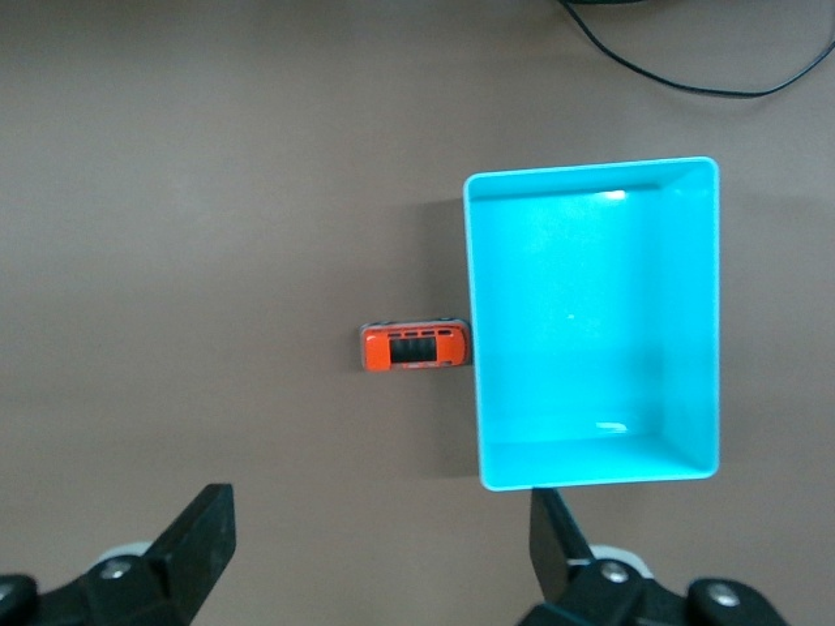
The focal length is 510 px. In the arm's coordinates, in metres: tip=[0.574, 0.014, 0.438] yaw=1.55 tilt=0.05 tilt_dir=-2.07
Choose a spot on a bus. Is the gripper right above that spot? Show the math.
Bus: pixel (414, 348)
Spot straight below the gripper: (422, 336)
Gap right in the picture ≈ -0.010 m
Gap up in the picture ≈ -0.013 m
Picture right, in the arm's axes = (cos(yaw), sin(yaw)) = (cos(1.55), sin(1.55)) = (0.021, 1.000)
Picture up, in the arm's axes = (-sin(yaw), cos(yaw)) = (-1.000, 0.021)
Move = gap right × picture right + gap up × picture up = -0.010 × (0.021, 1.000) + (-0.013) × (-1.000, 0.021) = (0.013, -0.010) m
Target = tip + move = (0.574, 0.014) + (0.013, -0.010) = (0.587, 0.004) m
Length of the move = √(0.013² + (-0.010)²) = 0.016 m
Lined up (within 0.02 m)? 0.016 < 0.02, so yes
